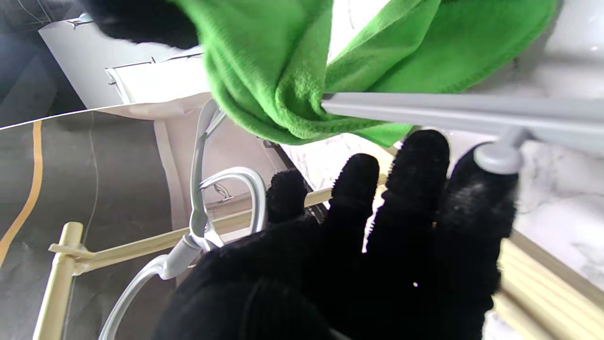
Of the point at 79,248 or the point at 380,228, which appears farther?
the point at 79,248

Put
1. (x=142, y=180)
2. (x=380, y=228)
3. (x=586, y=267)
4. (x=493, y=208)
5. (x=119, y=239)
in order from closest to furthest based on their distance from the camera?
(x=493, y=208) → (x=380, y=228) → (x=586, y=267) → (x=119, y=239) → (x=142, y=180)

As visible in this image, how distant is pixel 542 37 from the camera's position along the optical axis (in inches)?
6.07

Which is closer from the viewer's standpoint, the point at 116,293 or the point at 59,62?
the point at 116,293

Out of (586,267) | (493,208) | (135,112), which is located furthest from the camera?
(135,112)

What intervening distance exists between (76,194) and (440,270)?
0.82 metres

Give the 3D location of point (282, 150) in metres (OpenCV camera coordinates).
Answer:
(-0.041, -0.089, 0.769)

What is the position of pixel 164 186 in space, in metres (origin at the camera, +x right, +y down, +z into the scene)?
(-0.349, 0.015, 0.680)

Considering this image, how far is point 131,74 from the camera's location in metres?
3.80

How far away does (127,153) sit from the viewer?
71.9cm

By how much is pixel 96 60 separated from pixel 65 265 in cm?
497.1

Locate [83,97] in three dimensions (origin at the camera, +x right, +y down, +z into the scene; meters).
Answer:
(-3.680, -1.443, 4.401)

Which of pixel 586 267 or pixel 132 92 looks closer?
pixel 586 267

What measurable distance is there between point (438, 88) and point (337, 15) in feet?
0.75

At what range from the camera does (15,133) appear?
29.50 inches

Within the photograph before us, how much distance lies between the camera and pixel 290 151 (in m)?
0.70

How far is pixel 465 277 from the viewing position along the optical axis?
3.36 inches

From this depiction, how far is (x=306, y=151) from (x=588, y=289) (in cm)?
48.2

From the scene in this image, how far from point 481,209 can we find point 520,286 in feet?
0.63

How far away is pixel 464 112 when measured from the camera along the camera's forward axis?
0.275 feet

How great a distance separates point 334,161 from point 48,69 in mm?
5566

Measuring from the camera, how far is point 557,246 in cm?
18.3

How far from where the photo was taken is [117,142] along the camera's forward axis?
2.416 feet
